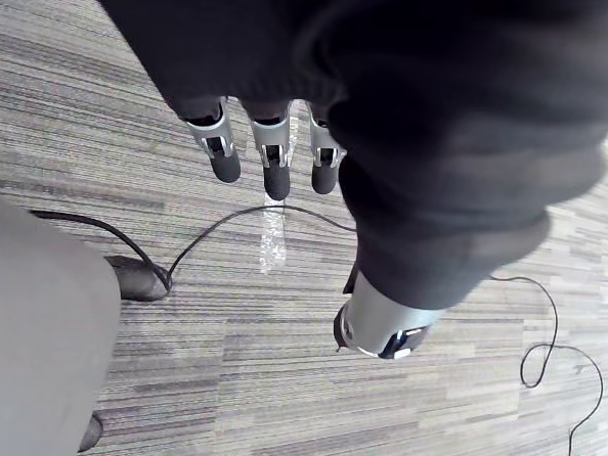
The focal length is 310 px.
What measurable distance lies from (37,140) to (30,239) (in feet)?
1.565

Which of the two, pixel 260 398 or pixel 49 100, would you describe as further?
pixel 260 398

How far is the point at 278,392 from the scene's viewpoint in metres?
0.677

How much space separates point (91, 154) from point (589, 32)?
667 mm

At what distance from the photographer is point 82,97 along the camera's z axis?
55.7 centimetres

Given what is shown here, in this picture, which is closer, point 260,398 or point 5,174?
point 5,174

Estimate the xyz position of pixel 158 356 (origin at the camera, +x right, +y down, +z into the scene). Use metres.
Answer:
(-0.274, 0.242, 0.588)

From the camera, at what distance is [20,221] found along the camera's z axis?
18.8cm

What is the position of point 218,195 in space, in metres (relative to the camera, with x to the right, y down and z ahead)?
(-0.174, -0.064, 0.638)

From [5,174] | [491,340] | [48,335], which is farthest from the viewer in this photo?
[491,340]

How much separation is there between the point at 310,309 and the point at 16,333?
591 mm

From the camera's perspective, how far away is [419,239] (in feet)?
0.271

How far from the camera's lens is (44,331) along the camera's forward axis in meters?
0.168

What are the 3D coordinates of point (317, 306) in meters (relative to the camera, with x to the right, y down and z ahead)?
(0.031, 0.183, 0.714)

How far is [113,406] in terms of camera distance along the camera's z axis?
0.563m

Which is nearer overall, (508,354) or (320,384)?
(320,384)

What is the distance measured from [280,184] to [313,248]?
478 mm

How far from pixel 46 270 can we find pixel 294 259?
0.528 metres

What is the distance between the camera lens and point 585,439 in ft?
3.813

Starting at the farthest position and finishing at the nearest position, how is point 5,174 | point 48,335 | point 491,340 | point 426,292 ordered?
1. point 491,340
2. point 5,174
3. point 48,335
4. point 426,292

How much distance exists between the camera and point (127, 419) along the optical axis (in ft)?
1.872

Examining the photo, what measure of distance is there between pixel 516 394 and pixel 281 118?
124.9 centimetres

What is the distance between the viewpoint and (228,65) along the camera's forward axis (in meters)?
0.070
